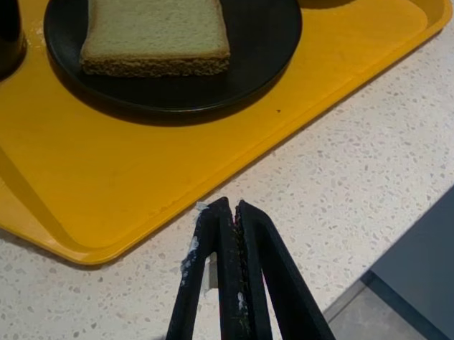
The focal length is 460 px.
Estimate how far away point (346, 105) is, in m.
0.349
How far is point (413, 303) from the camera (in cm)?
104.2
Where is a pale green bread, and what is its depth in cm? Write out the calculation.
Pixel: (155, 21)
Edge pixels: (89, 24), (224, 24)
Size in the image = 224 - 89 = 135 px
Actual size ≈ 10.2 cm
Distance = focal length × actual size / size in the image = 460 × 10.2 / 135 = 34.8 cm
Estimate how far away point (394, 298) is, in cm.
115.1
